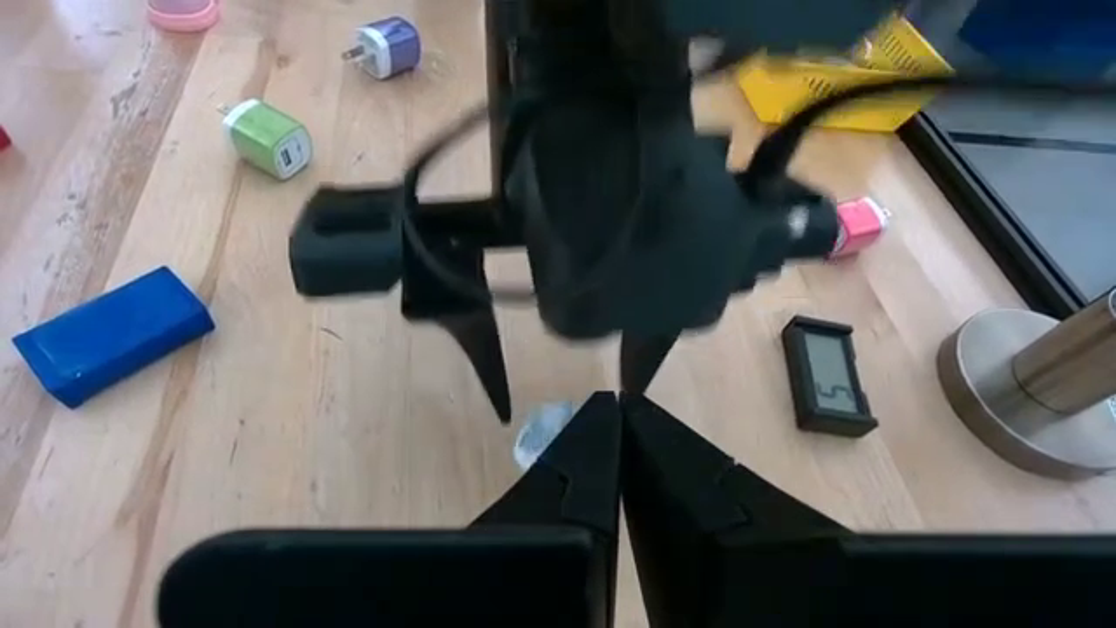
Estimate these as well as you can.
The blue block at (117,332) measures four centimetres across.
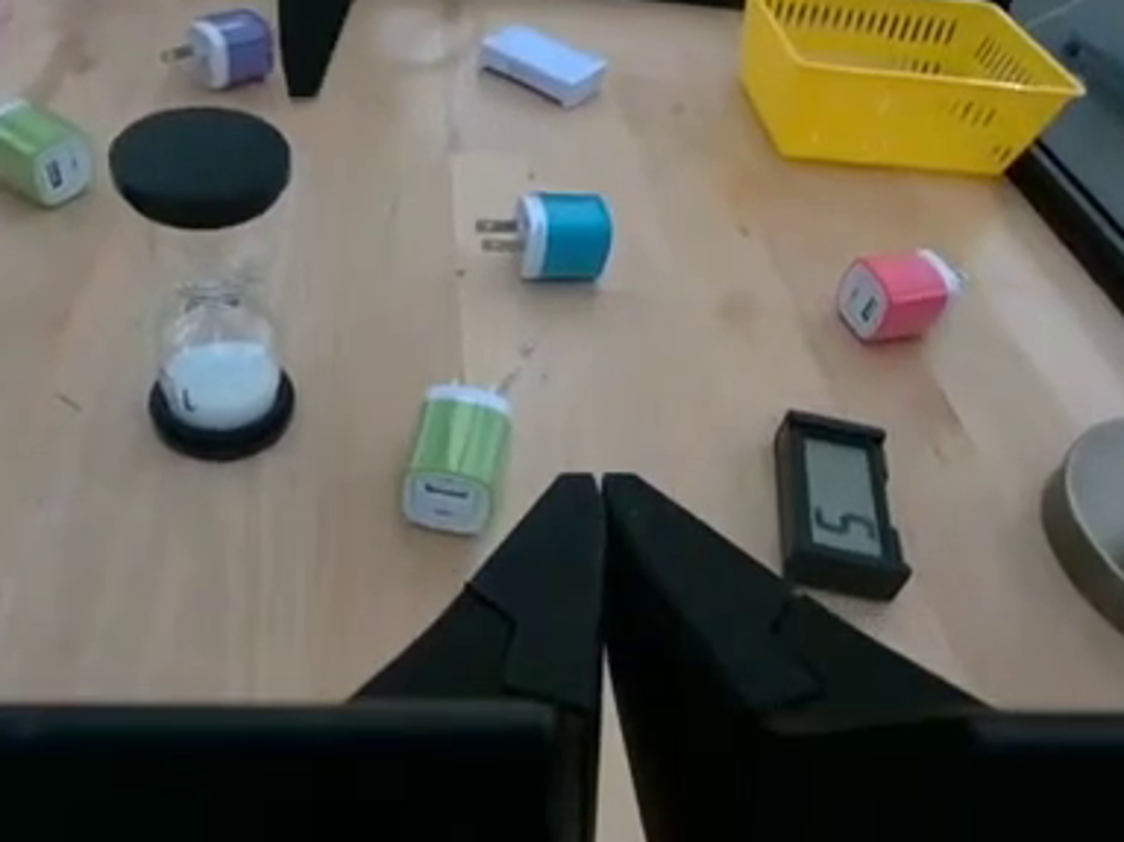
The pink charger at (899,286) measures three centimetres across.
